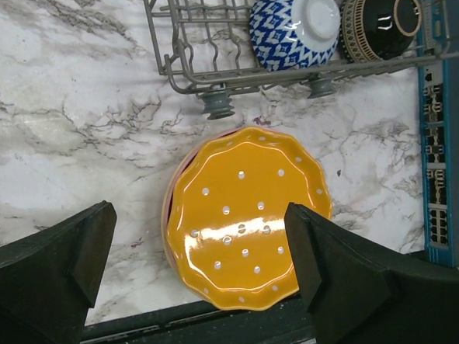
Distance from the fingertips to the scalloped orange-yellow plate seen at column 227, row 241: 7.4in.
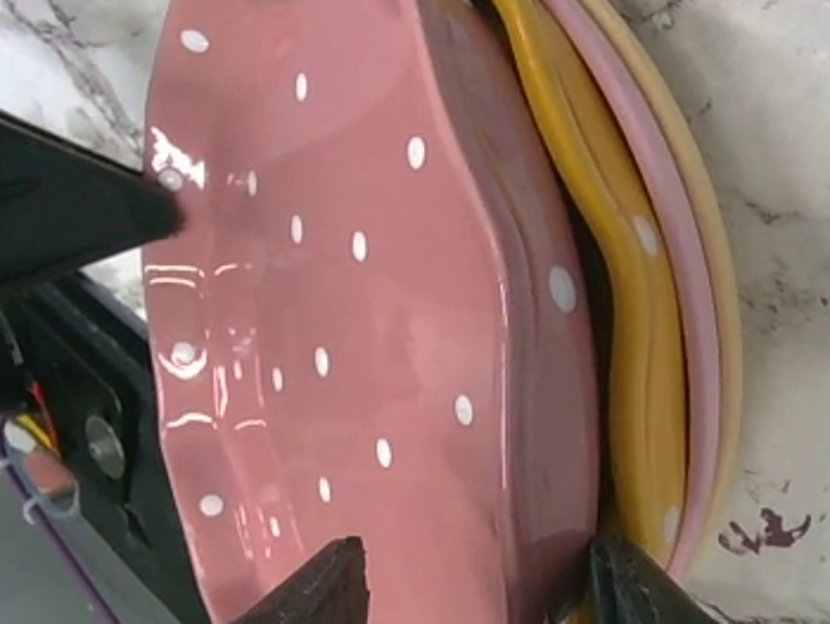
Distance from the fingertips to the pink plate seen at column 375, row 357: 2.7in.
